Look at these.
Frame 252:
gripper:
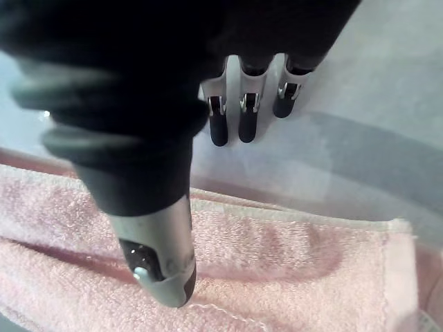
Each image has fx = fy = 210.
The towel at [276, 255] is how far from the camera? 0.136m
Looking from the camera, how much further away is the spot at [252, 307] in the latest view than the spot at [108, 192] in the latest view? 0.072m
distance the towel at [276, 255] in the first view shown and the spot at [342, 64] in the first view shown 0.127m
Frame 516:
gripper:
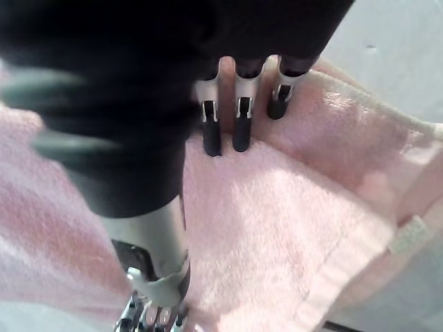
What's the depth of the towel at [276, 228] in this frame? 0.191m
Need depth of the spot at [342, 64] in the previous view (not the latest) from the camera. 0.128m
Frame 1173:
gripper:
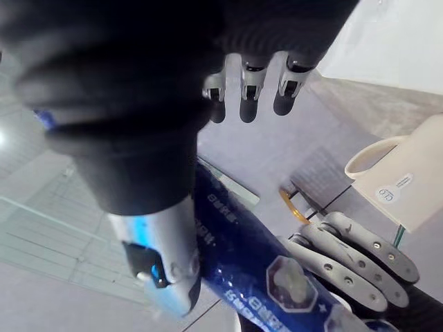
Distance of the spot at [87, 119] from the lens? 0.043m
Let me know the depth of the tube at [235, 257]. 0.082m
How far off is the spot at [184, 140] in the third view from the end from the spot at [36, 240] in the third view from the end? 0.146m
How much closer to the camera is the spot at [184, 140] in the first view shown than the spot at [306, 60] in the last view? 0.035m
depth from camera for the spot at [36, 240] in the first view 0.139m
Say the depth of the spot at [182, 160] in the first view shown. 0.065m
